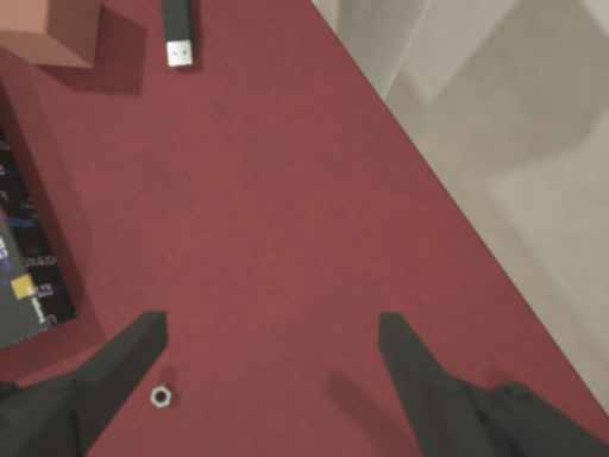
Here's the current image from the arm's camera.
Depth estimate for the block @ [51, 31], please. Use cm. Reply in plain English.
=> The depth of the block @ [51, 31] is 16.7 cm.
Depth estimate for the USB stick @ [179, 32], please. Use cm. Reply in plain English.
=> The depth of the USB stick @ [179, 32] is 18.9 cm.
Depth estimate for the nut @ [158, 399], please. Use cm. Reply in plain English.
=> The depth of the nut @ [158, 399] is 19.3 cm.
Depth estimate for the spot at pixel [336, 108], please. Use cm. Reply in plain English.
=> The depth of the spot at pixel [336, 108] is 19.3 cm.
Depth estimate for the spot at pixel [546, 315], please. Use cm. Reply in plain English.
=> The depth of the spot at pixel [546, 315] is 81.4 cm.
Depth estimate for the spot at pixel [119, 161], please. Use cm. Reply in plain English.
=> The depth of the spot at pixel [119, 161] is 19.8 cm.
